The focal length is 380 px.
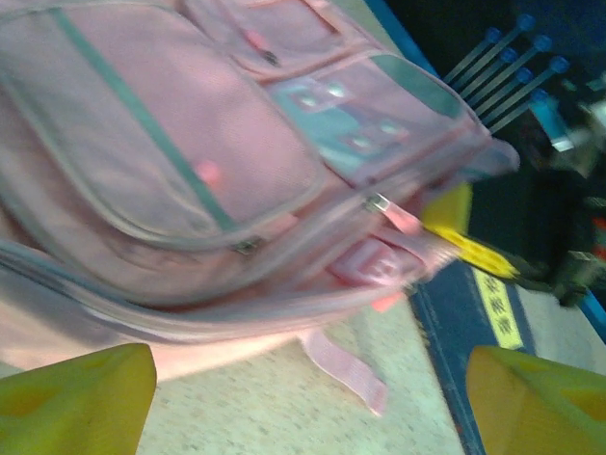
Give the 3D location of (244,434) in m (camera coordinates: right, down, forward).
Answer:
(-0.040, 0.142, 0.255)

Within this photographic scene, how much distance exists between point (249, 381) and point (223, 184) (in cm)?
14.3

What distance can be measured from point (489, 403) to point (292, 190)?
18.1cm

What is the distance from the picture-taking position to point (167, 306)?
20.0cm

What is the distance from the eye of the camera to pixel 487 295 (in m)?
0.394

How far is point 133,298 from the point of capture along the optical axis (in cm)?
19.5

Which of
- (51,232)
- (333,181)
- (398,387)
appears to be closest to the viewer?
(51,232)

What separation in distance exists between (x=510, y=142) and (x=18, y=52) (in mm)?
599

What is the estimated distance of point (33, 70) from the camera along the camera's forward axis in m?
0.238

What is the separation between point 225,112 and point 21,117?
122mm

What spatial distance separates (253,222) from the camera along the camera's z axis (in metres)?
0.226

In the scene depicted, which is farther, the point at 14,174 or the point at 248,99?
the point at 248,99

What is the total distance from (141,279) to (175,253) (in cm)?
2.3

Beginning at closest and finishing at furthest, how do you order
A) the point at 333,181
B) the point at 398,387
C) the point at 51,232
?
the point at 51,232, the point at 333,181, the point at 398,387

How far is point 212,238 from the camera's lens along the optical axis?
216 mm

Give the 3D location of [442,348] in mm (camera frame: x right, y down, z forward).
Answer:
(133, 115, 355)

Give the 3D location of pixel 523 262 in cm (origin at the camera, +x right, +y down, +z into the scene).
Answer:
(12.2, 1.9, 20.5)

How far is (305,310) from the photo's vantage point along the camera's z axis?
201 millimetres

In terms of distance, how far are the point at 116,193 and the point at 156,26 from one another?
0.556 ft

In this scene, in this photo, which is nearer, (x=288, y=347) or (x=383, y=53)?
(x=288, y=347)

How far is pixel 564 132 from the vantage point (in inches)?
8.98

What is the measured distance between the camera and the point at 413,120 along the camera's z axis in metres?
0.308

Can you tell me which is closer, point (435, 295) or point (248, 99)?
point (248, 99)
